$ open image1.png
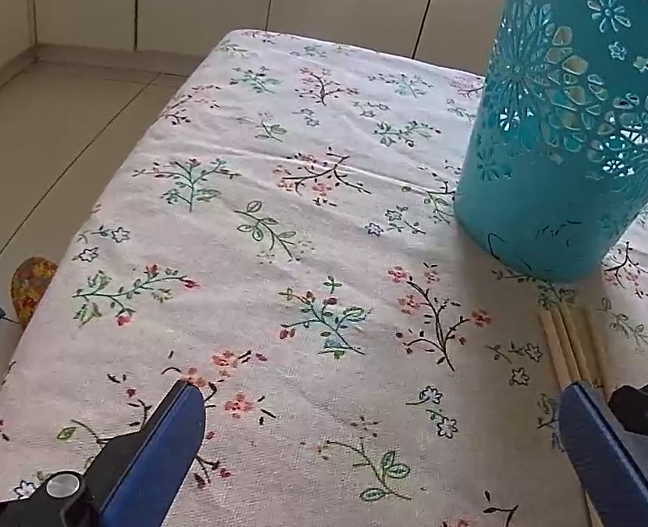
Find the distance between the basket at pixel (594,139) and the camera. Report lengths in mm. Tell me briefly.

Close to 179mm.

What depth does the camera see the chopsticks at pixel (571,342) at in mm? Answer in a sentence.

I'd say 214mm.

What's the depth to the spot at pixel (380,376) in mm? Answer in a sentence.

It's about 189mm away.

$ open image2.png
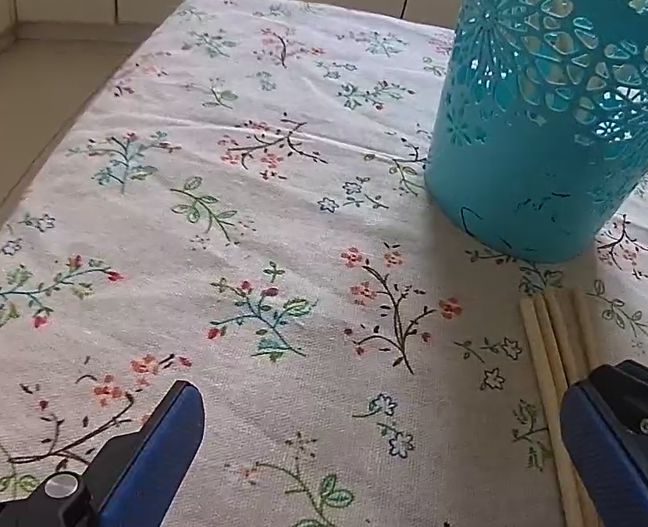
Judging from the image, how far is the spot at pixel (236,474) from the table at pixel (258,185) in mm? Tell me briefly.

About 132mm apart.

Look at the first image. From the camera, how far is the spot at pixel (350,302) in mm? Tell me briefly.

Maybe 214mm.

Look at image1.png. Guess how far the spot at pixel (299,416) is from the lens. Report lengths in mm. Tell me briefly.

170mm or so.

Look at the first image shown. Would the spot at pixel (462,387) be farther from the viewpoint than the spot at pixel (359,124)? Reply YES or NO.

NO

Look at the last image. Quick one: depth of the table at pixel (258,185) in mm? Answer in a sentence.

The camera is 221mm from the table at pixel (258,185).

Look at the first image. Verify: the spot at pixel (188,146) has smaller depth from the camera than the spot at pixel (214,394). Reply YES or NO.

NO

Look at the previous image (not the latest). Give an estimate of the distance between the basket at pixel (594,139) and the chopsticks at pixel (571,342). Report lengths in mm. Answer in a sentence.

That's roughly 101mm.

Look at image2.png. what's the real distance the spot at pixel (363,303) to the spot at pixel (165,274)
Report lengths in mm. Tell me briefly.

Close to 77mm.

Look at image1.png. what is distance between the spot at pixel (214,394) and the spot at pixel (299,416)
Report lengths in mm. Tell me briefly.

Looks like 33mm.

